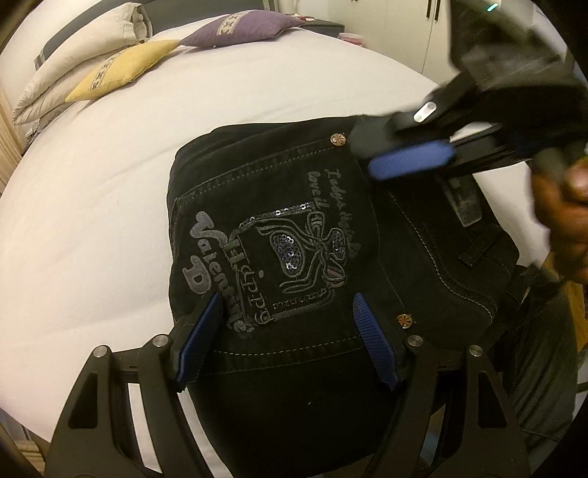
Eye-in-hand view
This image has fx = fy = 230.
Input: please estimate depth for the point at (233,403)
Use meters. No need to be exact.
Output: 0.10 m, roughly.
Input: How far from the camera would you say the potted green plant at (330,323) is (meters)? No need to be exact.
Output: I can't find the potted green plant in this picture.
